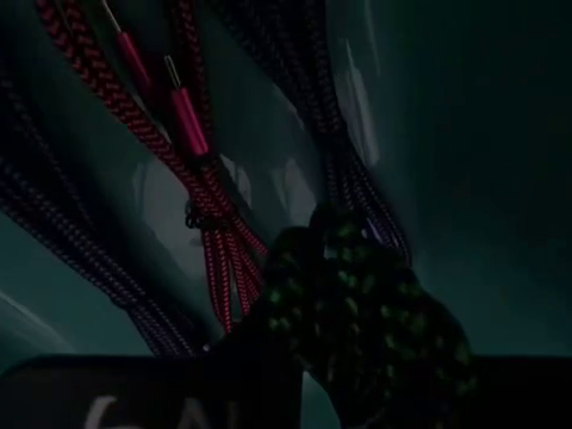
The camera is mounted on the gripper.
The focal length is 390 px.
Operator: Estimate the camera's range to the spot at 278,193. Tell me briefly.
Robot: The depth is 132 mm.
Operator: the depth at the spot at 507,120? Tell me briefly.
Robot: I'd say 118 mm.
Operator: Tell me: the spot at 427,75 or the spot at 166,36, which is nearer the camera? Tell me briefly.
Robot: The spot at 166,36, it seems.
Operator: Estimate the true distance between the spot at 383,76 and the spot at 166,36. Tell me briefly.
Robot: Roughly 62 mm.
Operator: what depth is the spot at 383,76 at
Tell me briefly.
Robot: The spot at 383,76 sits about 115 mm away.
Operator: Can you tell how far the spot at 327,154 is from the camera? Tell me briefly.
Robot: Around 123 mm.
